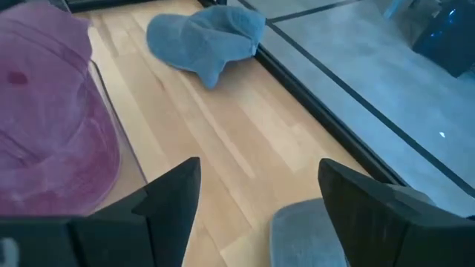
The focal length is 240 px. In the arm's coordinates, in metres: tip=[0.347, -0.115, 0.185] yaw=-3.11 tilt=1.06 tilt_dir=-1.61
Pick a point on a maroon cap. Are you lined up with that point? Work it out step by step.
Maroon cap: at (60, 153)
Spot straight below the gripper: (224, 264)
Error right in the picture ≈ -0.157 m
Error up in the picture ≈ 0.067 m
Picture right, in the arm's axes = (cos(yaw), sin(yaw)) = (cos(-3.11), sin(-3.11)) = (-1.000, -0.032)
Picture up, in the arm's axes = (-sin(yaw), cos(yaw)) = (0.032, -1.000)
Move = error right × picture right + error up × picture up = -0.157 × (-1.000, -0.032) + 0.067 × (0.032, -1.000) = (0.159, -0.062) m
Target = tip + move = (0.347, -0.115) + (0.159, -0.062) = (0.506, -0.177) m
Distance to move = √(0.159² + (-0.062)²) = 0.171 m
Lined up (within 0.02 m)? 0.171 ≥ 0.02, so no
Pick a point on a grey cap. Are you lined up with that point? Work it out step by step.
Grey cap: at (202, 40)
Spot straight below the gripper: (224, 264)
Error right in the picture ≈ -0.052 m
Error up in the picture ≈ 0.292 m
Picture right, in the arm's axes = (cos(yaw), sin(yaw)) = (cos(-3.11), sin(-3.11)) = (-1.000, -0.032)
Picture up, in the arm's axes = (-sin(yaw), cos(yaw)) = (0.032, -1.000)
Move = error right × picture right + error up × picture up = -0.052 × (-1.000, -0.032) + 0.292 × (0.032, -1.000) = (0.061, -0.290) m
Target = tip + move = (0.347, -0.115) + (0.061, -0.290) = (0.408, -0.405) m
Distance to move = √(0.061² + (-0.290)²) = 0.296 m
Lined up (within 0.02 m)? 0.296 ≥ 0.02, so no
